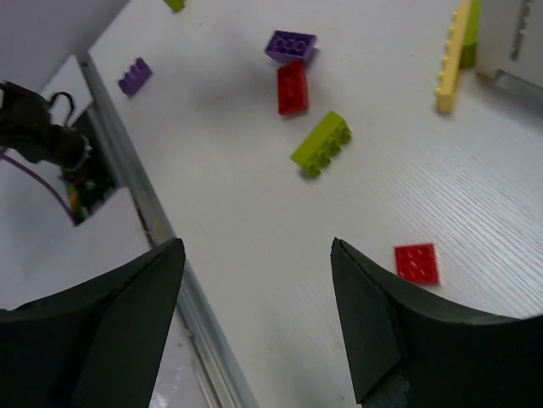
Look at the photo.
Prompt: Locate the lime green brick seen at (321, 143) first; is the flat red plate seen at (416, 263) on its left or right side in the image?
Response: Right

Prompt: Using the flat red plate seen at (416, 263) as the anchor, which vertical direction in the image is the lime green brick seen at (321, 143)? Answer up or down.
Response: Up

